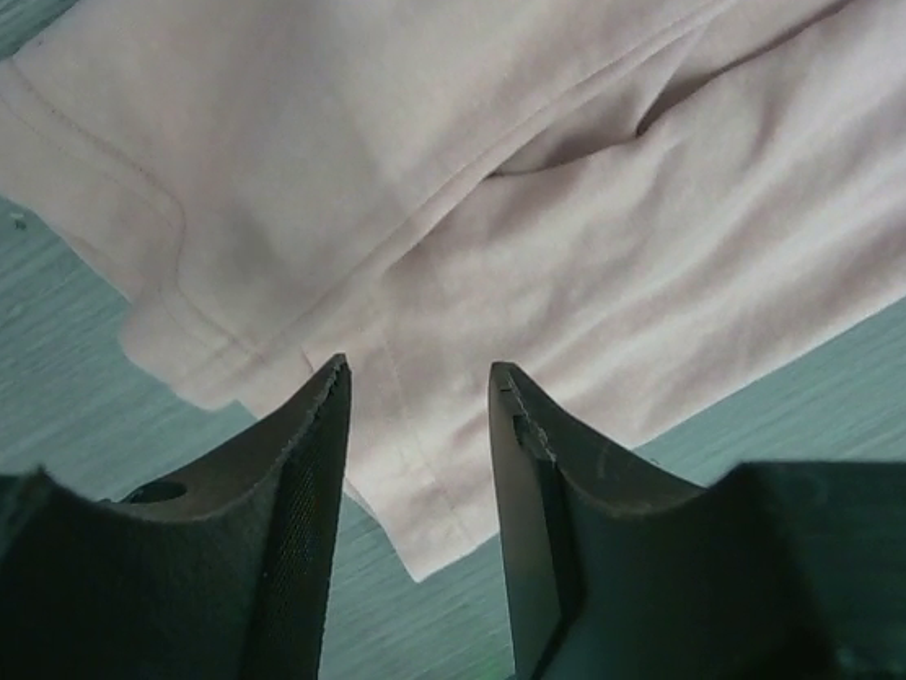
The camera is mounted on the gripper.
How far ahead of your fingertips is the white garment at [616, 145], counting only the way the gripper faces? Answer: 5.5 centimeters
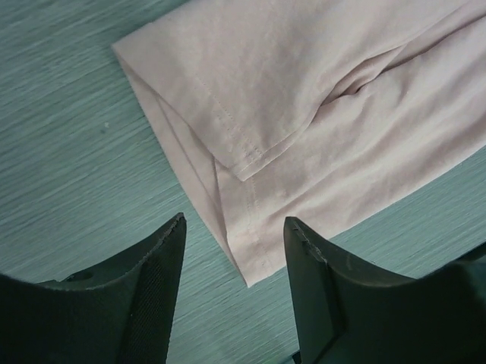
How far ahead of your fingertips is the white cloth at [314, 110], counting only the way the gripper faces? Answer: 8.2 centimeters
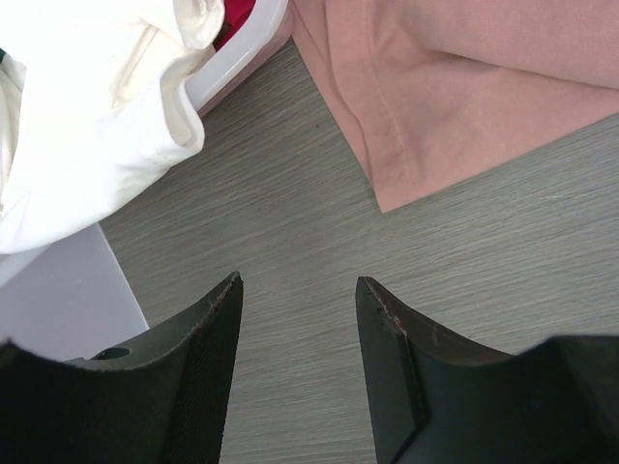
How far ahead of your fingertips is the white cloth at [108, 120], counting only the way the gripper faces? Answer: 8.3 centimeters
